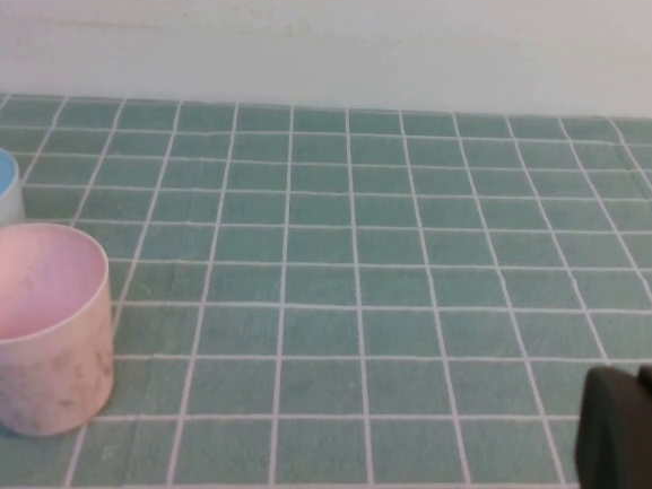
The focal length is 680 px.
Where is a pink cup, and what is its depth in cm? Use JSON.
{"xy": [49, 330], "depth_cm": 26.8}
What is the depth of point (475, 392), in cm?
35.5
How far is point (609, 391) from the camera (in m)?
0.102
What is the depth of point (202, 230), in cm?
43.3
